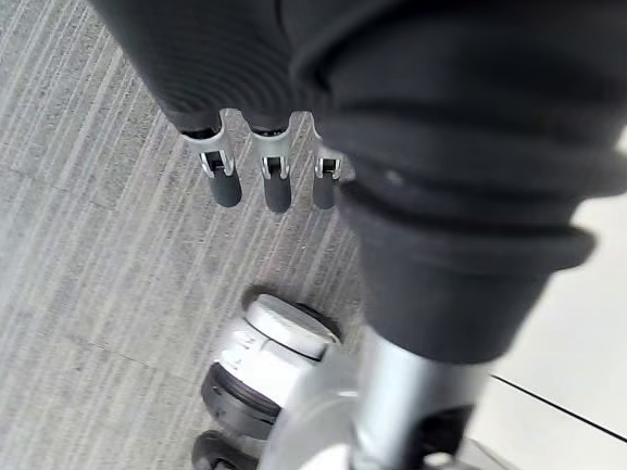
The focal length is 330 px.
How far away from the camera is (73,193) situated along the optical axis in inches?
23.90

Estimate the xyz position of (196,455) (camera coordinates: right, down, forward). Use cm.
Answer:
(-20.4, 38.7, 58.6)

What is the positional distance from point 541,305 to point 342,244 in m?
0.334

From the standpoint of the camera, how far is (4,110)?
0.604 metres

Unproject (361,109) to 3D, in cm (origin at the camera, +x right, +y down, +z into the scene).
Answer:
(1.0, -2.6, 6.7)

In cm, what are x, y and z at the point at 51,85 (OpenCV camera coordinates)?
(-45.6, -26.2, 60.7)

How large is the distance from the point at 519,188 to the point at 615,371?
329mm

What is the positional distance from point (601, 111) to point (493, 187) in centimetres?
2.3

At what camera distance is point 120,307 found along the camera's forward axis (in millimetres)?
609

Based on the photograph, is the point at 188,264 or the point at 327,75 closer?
the point at 327,75

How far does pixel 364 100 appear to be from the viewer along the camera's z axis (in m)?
0.066

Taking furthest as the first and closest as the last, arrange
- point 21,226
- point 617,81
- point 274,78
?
point 21,226 → point 274,78 → point 617,81

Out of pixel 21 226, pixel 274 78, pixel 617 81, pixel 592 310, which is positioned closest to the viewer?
pixel 617 81

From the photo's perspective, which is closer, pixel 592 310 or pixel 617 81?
pixel 617 81

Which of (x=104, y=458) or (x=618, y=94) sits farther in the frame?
(x=104, y=458)

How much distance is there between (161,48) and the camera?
75mm

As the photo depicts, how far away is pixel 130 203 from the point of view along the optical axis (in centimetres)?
60.9

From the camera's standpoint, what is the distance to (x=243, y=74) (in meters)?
0.082

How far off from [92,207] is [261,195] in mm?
294

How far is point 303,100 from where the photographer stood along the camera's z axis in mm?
85

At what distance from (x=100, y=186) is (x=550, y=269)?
27.20 inches

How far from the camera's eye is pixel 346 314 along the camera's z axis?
62.6cm

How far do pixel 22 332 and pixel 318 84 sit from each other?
76.5 cm
